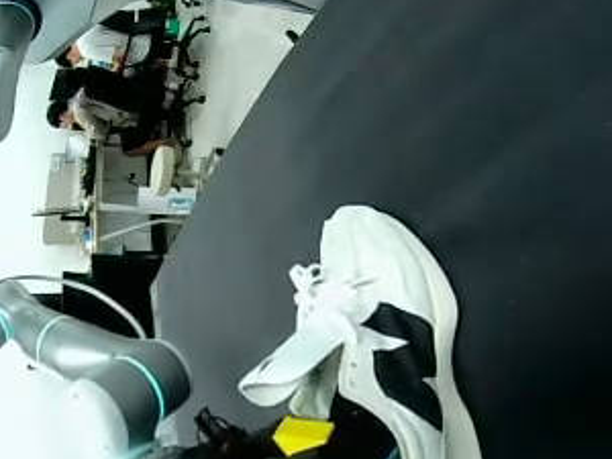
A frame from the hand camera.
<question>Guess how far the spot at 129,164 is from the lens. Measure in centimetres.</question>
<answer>350.0 cm</answer>
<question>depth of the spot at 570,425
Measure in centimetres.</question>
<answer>23.2 cm</answer>
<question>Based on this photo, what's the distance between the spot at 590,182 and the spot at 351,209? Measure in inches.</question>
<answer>8.2 in</answer>
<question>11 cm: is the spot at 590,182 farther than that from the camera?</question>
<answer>yes</answer>
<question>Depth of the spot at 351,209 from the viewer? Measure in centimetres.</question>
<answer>39.1 cm</answer>
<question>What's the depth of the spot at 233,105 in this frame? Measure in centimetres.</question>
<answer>283.7 cm</answer>
